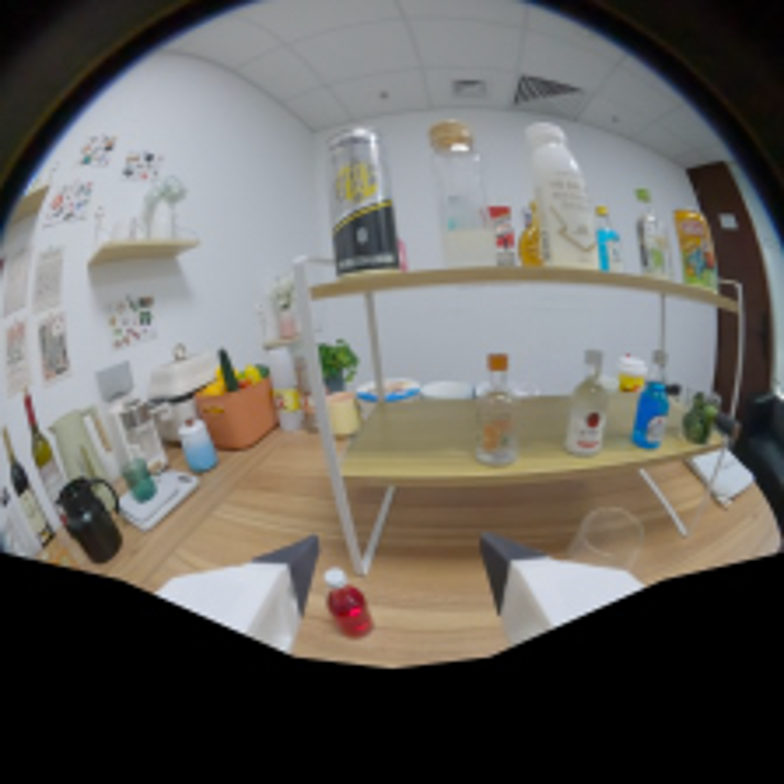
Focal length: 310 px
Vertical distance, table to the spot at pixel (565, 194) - 394 mm.
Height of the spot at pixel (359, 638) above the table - 0 mm.
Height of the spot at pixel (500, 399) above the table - 222 mm.
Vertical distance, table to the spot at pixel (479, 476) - 158 mm.
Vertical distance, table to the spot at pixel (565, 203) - 385 mm.
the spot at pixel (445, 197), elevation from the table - 391 mm.
